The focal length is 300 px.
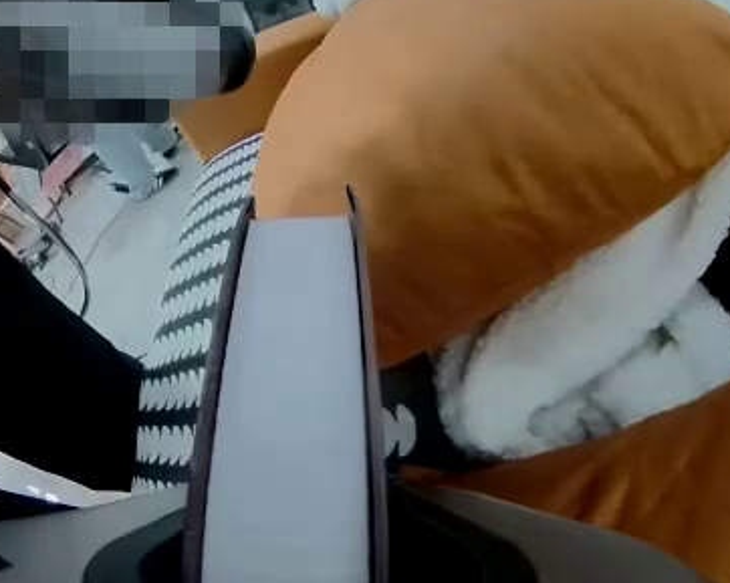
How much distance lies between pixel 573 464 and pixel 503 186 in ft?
0.446

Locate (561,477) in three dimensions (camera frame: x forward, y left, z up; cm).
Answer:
(12.6, -10.1, -8.8)

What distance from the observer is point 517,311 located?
0.189m

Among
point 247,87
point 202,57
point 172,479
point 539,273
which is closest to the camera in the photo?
point 202,57

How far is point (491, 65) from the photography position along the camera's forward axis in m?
0.123

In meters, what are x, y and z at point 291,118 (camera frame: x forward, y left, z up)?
(0.316, 0.076, 0.197)

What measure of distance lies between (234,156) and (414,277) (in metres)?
0.545

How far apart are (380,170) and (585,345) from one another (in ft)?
0.503

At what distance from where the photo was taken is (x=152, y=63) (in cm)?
7.3

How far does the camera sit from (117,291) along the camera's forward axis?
104.3cm

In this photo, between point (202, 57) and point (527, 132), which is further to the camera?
point (527, 132)

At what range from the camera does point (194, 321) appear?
1.151 ft

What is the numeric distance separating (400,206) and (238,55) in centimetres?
9.8

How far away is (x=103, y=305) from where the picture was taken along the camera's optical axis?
1.031 m

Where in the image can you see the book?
[289,475]

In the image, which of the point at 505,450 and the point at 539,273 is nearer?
the point at 539,273

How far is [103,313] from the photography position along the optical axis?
3.300ft

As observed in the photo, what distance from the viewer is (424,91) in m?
0.147
